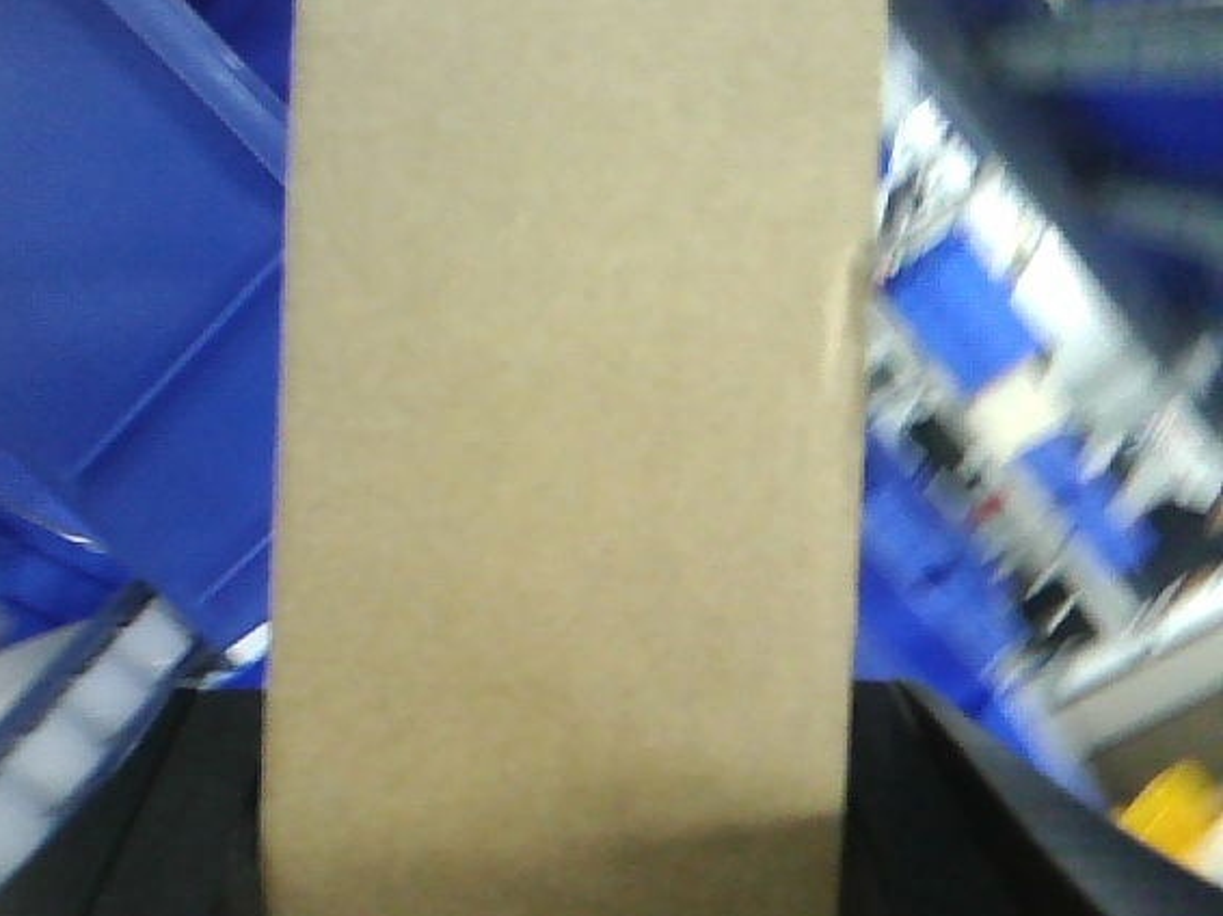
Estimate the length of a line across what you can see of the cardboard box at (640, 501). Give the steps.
Actual size ~ 5.0 cm
Edge pixels: (279, 485), (859, 511)
Size in the image = sqrt((859 - 279)**2 + (511 - 485)**2) = 581 px
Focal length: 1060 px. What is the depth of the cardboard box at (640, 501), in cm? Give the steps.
Depth = focal length * actual size / size in the image = 1060 * 5.0 / 581 = 9.1 cm
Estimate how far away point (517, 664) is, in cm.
9.0
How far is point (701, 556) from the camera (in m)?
0.088
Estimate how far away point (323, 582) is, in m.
0.090
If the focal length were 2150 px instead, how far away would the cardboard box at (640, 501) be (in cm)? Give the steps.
Depth = focal length * actual size / size in the image = 2150 * 5.0 / 581 = 18.5 cm
